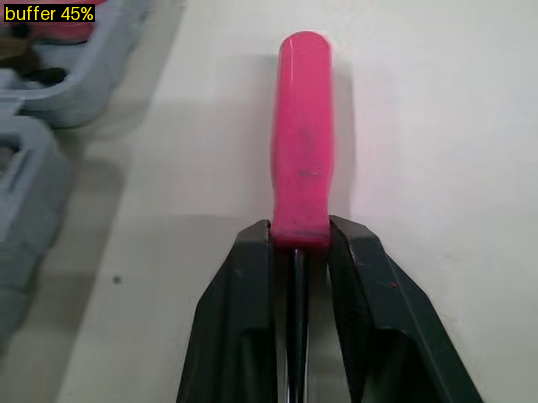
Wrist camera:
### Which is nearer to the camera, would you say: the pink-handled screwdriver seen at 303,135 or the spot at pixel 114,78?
pink-handled screwdriver seen at 303,135

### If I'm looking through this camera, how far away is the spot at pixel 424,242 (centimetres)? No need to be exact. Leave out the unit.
10

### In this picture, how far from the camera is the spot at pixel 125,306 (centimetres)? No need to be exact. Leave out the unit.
9

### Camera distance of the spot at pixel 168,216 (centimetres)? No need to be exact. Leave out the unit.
10

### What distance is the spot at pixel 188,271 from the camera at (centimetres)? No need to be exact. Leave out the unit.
9

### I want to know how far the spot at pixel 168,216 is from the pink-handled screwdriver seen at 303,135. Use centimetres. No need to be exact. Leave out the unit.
5

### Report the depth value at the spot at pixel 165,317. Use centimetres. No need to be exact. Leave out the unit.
9

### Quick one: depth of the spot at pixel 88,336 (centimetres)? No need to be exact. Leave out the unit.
9

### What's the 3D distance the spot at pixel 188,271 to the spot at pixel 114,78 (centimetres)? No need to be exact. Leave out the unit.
9

